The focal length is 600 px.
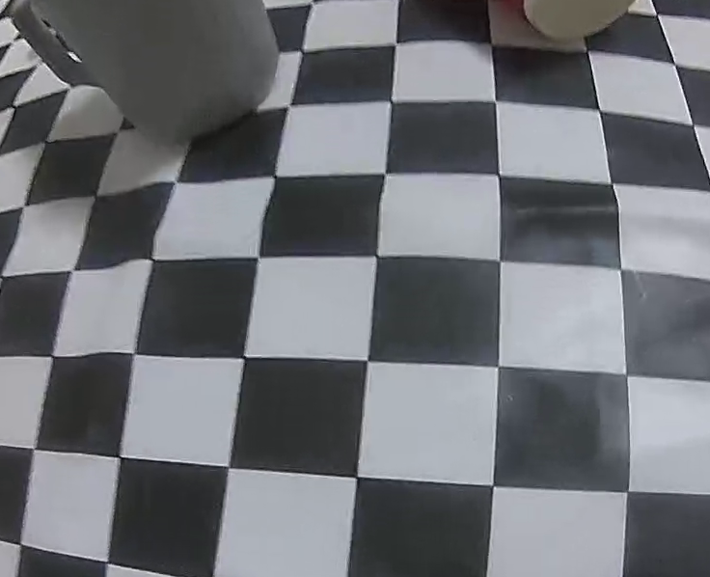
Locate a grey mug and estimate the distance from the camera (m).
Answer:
(152, 6), 0.196 m

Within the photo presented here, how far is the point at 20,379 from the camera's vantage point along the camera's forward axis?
0.751ft

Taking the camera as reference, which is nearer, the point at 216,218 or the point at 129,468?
the point at 129,468

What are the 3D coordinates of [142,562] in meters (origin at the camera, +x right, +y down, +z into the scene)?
(-0.077, 0.095, 0.187)

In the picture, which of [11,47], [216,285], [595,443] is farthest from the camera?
[11,47]

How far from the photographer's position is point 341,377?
0.204 m

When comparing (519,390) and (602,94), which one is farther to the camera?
(602,94)

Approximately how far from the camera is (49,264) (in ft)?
0.826

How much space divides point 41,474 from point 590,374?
0.699 ft

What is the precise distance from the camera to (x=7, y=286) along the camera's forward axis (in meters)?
0.253

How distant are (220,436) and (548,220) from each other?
14.6cm

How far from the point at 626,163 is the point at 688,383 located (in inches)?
3.69

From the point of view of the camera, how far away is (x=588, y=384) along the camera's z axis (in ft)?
0.623

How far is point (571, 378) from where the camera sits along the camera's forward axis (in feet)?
0.629

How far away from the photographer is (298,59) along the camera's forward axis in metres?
0.278

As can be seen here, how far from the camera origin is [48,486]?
0.674 feet

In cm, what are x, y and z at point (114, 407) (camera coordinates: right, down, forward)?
(-9.4, 4.3, 21.5)

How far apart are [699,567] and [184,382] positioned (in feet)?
0.642
